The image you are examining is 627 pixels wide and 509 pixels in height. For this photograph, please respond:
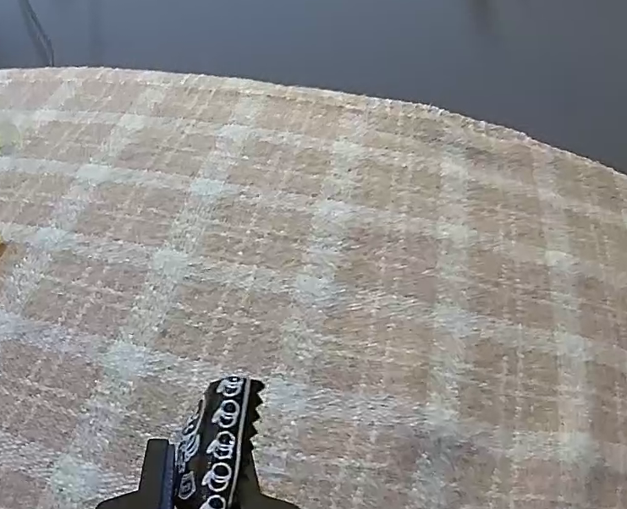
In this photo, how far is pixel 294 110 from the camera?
9.27 inches

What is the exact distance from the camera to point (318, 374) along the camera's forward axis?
0.483 ft

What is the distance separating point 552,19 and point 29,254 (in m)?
0.64

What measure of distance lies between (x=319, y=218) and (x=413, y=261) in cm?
3.7

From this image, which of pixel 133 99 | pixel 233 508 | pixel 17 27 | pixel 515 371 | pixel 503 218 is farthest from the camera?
pixel 17 27

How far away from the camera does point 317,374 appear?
14.7 cm

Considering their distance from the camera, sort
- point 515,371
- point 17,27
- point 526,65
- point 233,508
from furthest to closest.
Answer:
point 17,27
point 526,65
point 515,371
point 233,508

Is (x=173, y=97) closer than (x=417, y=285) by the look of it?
No

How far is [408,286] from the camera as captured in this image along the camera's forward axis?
0.567ft

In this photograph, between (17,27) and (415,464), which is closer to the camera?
(415,464)

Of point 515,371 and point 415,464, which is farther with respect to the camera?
point 515,371

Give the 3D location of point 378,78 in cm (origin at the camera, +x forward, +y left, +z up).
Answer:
(66.6, -9.4, 23.4)

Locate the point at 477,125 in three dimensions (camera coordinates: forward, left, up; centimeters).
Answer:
(24.4, -8.3, 6.4)

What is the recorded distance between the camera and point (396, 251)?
0.18 metres

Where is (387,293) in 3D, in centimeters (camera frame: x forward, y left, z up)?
(17.0, -2.4, -1.2)

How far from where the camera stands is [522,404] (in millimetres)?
147

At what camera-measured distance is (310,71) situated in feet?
2.21

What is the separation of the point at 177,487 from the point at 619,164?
0.78m

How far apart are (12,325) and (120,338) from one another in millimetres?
38

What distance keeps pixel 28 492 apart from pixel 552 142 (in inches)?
29.09

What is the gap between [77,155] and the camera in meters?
0.20

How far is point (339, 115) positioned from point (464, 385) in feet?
0.45

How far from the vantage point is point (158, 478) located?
0.09m
